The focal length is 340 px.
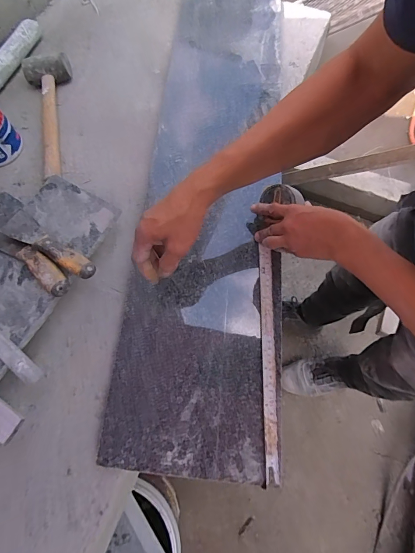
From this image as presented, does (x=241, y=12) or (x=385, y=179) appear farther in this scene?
(x=385, y=179)

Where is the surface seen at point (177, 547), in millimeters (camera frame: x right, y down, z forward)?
(-72, 625, 907)

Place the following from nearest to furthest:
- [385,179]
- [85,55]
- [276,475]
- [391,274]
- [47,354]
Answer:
[391,274]
[276,475]
[47,354]
[85,55]
[385,179]

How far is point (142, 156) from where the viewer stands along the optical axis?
0.704m

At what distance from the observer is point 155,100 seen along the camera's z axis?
28.91 inches

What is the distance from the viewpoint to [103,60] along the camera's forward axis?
777 mm

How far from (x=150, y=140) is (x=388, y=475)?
1278 mm

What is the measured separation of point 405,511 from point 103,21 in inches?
67.71

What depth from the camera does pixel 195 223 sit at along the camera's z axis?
406mm

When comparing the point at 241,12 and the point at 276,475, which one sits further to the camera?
the point at 241,12

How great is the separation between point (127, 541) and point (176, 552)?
11.7 cm

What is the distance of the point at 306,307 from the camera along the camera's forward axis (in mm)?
1181

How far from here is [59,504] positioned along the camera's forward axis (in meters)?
0.528

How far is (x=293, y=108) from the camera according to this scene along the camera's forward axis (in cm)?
35.1

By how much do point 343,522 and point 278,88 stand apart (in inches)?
51.13

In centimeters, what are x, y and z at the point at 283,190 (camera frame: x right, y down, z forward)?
(12.8, -14.8, 55.3)

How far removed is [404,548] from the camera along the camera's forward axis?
115.5cm

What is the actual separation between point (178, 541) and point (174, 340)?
0.626 meters

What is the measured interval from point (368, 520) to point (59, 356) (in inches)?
45.06

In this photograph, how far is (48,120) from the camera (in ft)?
2.280

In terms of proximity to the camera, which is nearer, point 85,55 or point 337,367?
point 85,55

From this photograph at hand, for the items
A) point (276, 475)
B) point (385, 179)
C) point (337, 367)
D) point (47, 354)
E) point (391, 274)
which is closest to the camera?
point (391, 274)

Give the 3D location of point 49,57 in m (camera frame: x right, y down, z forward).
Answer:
(-0.357, -0.495, 0.685)
